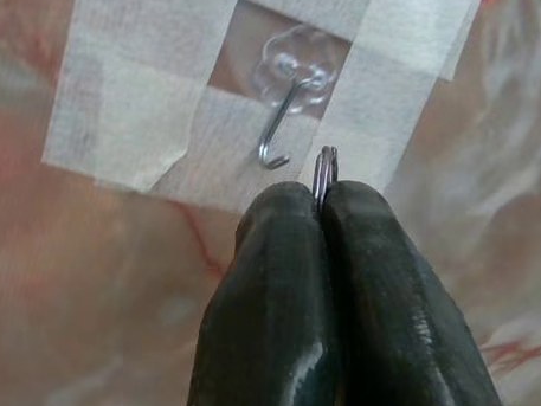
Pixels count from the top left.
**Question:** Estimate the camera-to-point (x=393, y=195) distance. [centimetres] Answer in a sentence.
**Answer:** Measured from the camera, point (x=393, y=195) is 14.9 centimetres away.

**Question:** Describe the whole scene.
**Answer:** Dark gripper fingers hold a small, shiny metal piece near a metal hook with a clear, flower-shaped base. Strips of pale tape surround the hook's base on a glossy, brownish-pink surface with reddish streaks.

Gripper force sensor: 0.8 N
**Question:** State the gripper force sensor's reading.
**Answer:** The gripper force sensor reads 0.8 N.

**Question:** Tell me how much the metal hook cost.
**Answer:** Can't tell from the photo.

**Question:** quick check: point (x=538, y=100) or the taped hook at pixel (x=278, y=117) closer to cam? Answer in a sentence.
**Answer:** Looking at point (x=538, y=100) and the taped hook at pixel (x=278, y=117), the camera sits closer to the taped hook at pixel (x=278, y=117).

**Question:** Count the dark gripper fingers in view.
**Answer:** Two.

